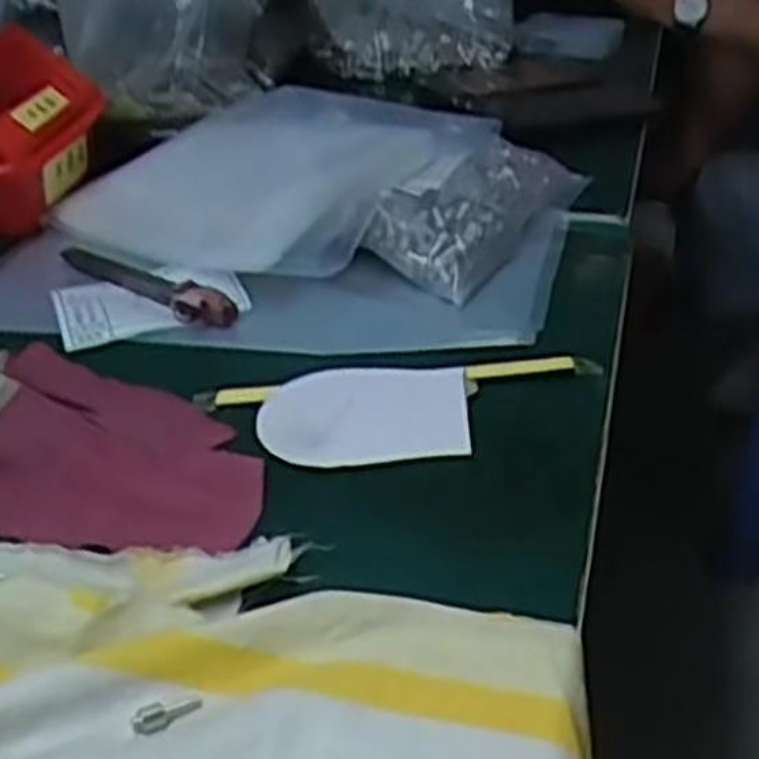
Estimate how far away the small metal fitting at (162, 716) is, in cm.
35.8
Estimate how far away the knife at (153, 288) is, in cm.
61.5
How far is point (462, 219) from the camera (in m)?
0.66
